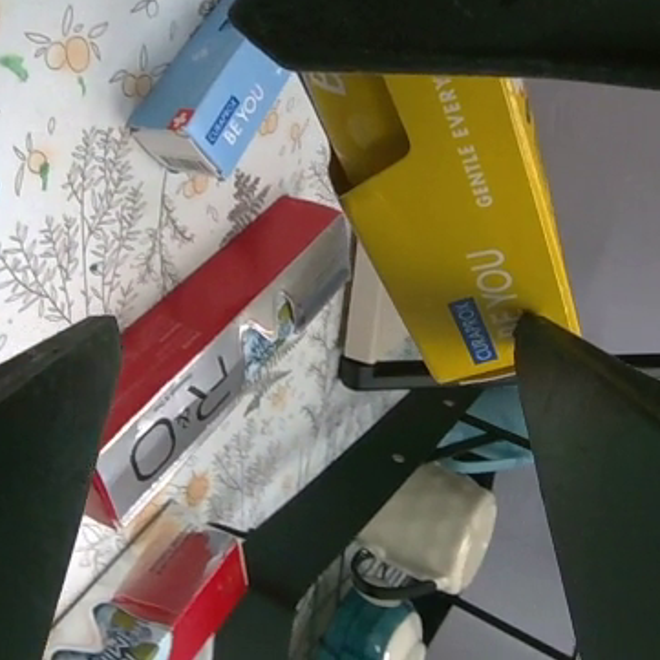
Q1. Pushing it away from the image centre, which direction does the yellow toothpaste carton seen at (436, 154) go: left or right?
A1. right

Q2. Would the yellow toothpaste carton seen at (436, 154) appear on the left or right if this photo were shown mirrored?
A2. left

